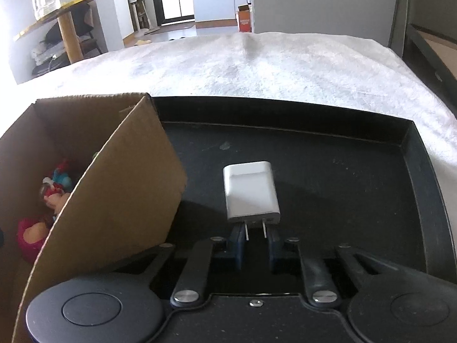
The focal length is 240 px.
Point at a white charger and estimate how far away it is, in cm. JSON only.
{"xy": [249, 184], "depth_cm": 14.9}
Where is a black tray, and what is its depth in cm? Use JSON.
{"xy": [355, 179], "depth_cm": 19.9}
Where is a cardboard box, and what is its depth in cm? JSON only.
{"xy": [119, 211], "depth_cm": 10.0}
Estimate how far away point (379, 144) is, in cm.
22.7
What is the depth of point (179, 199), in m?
0.159
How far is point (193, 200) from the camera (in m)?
0.192
